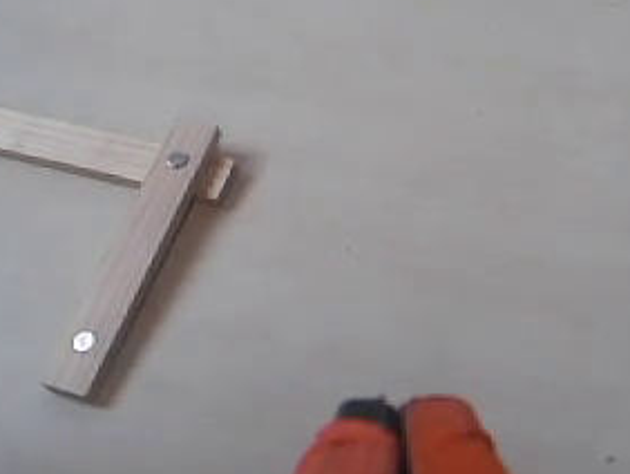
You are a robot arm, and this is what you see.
closer one? the spot at [363, 466] / the spot at [611, 448]
the spot at [363, 466]
Between the spot at [18, 173] and the spot at [284, 340], how far is it in centimeters? No need to be exact.
Around 13cm, point to point.
Tell me how far into the scene the spot at [284, 340] sits, measured from the camera. I need it in centimeters. No need to be exact.
38cm.
Along the viewing direction, how far away is the spot at [414, 23] in centimeters? No need to be exact.
45cm or so.
Determine the distance from the spot at [611, 448] to the spot at [414, 23]. I need it in centimeters. No need to be exact.
roughly 20cm
Based on this photo, what's the distance between the spot at [52, 421] and the spot at [150, 291] in centimeters? No need to be exact.
Around 5cm, point to point.
